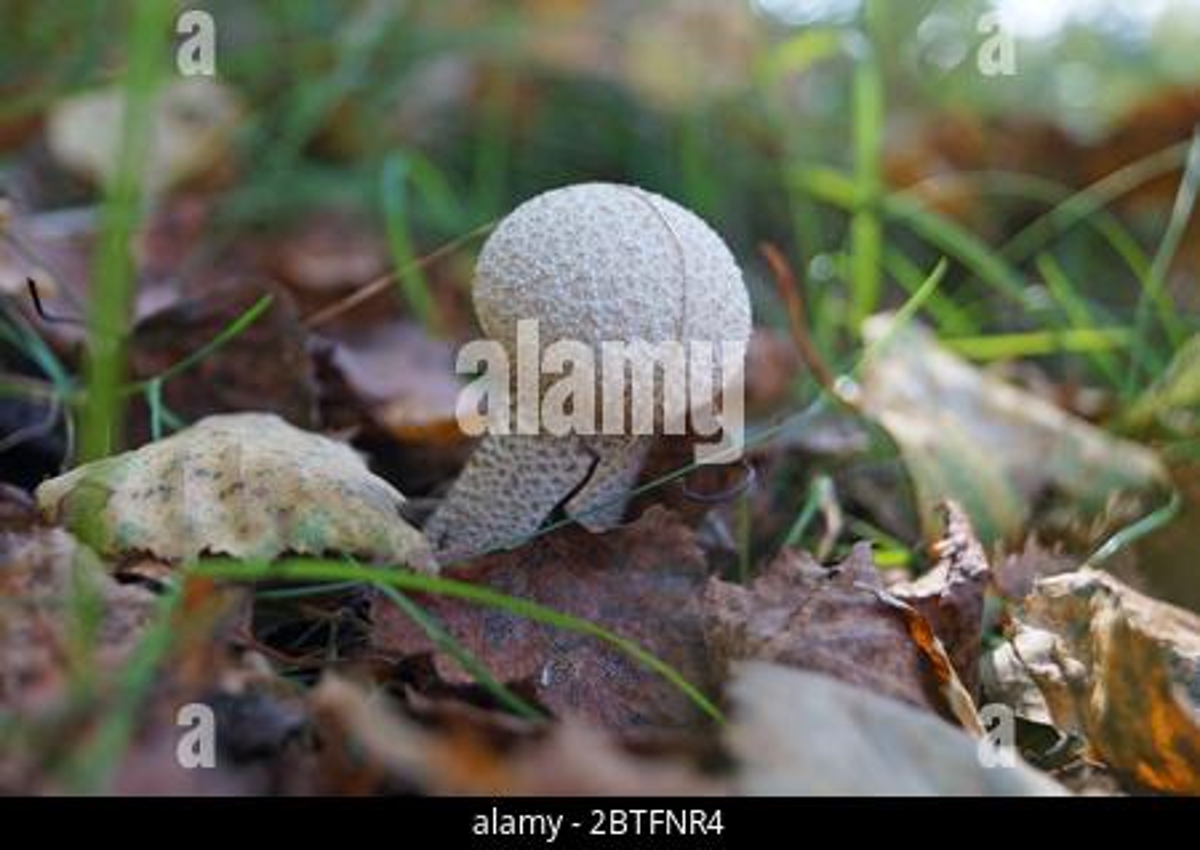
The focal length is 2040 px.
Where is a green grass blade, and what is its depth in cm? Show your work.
Pixel: (452, 590)
Edges: (201, 563), (724, 718)
Span in the image = sqrt((724 - 201)**2 + (718 - 563)**2) = 545 px
Physical span ~ 5.4 cm
Distance from the camera = focal length * physical span / span in the image = 2040 * 5.4 / 545 = 20.2 cm
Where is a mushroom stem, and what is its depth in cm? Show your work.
Pixel: (534, 488)
Edges: (428, 523), (646, 451)
Span in the image = sqrt((646 - 428)**2 + (523 - 451)**2) = 230 px
Physical span ~ 3.0 cm
Distance from the camera = focal length * physical span / span in the image = 2040 * 3.0 / 230 = 26.6 cm
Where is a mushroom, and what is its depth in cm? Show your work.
Pixel: (590, 307)
Edges: (492, 547), (660, 195)
Span in the image = sqrt((660 - 492)**2 + (547 - 195)**2) = 390 px
Physical span ~ 4.7 cm
Distance from the camera = focal length * physical span / span in the image = 2040 * 4.7 / 390 = 24.6 cm
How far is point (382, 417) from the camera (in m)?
0.32
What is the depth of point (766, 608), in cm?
23.1
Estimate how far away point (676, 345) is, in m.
0.24
